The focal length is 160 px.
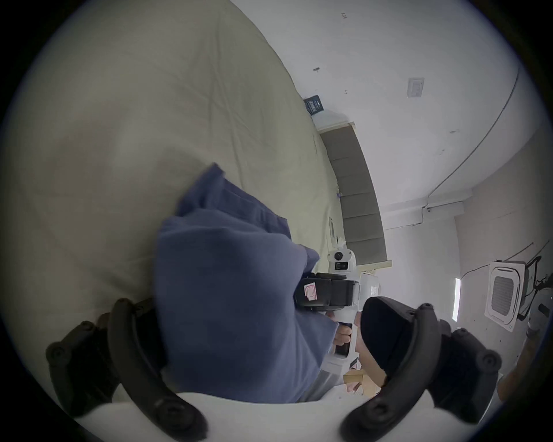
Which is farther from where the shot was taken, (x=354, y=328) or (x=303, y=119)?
(x=303, y=119)

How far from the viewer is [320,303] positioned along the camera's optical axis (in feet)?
0.60

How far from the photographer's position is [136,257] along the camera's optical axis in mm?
60

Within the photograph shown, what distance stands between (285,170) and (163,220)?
248 mm

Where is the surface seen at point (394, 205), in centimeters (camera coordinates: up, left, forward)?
(51.0, -376.2, 436.6)

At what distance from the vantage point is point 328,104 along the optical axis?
3.384 feet

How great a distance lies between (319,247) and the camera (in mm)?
456

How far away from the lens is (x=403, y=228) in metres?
4.27

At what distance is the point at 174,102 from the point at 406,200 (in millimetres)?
5497

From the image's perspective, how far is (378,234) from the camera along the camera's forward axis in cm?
94.9

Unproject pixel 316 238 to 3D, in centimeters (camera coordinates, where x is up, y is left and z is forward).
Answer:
(-4.7, -10.7, 43.4)

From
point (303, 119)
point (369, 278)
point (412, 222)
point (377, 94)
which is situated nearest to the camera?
point (369, 278)

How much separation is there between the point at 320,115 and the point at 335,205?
0.83 metres

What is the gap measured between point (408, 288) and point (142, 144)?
19.957ft

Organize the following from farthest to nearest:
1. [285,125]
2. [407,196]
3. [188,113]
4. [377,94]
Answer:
[407,196] → [377,94] → [285,125] → [188,113]

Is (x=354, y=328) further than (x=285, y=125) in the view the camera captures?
No

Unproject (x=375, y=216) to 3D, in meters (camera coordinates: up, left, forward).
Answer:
(0.033, -0.663, 0.977)

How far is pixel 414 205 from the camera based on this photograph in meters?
3.99

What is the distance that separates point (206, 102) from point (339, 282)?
0.856 ft

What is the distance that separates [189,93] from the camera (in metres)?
0.10

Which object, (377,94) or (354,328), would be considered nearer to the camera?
(354,328)

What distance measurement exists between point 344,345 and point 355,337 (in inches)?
0.99

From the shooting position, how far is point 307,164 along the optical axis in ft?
1.57
